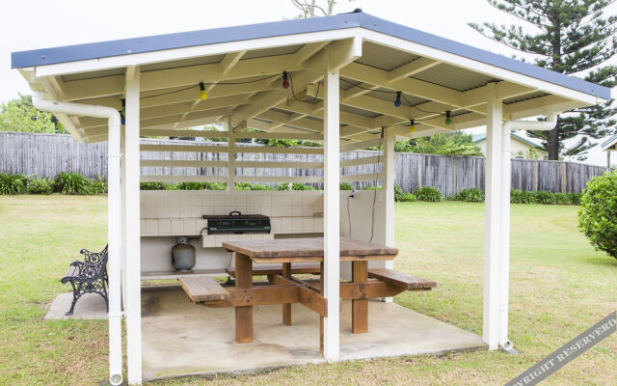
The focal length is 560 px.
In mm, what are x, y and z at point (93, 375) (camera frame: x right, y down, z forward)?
(-1634, 1391, 4281)

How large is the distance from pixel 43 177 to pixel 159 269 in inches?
408

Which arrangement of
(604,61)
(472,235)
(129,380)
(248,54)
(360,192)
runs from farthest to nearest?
(604,61)
(472,235)
(360,192)
(248,54)
(129,380)

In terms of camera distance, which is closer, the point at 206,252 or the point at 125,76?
the point at 125,76

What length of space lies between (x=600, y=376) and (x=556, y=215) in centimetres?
1590

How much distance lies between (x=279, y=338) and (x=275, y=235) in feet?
9.75

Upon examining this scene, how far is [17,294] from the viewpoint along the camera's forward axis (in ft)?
24.6

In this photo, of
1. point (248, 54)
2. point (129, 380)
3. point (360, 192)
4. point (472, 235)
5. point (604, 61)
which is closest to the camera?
point (129, 380)

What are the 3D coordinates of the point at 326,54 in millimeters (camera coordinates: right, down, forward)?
(148, -1147, 4660)

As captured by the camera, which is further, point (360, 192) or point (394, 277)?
point (360, 192)

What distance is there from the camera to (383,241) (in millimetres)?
7039

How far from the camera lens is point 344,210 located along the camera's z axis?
8141 mm

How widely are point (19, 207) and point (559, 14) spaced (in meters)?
20.0

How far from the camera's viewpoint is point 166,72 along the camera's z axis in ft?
15.1

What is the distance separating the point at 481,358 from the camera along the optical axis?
15.6 ft

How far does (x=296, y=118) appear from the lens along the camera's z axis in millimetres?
7961

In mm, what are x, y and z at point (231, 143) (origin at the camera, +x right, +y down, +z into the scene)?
(-1106, -716, 8109)

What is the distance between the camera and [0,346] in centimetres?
513

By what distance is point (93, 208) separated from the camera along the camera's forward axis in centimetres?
1480

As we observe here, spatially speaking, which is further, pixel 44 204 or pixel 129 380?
pixel 44 204

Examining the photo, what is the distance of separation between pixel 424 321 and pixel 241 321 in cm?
207

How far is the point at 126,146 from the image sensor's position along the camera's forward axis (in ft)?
13.5

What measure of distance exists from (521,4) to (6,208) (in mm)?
20001
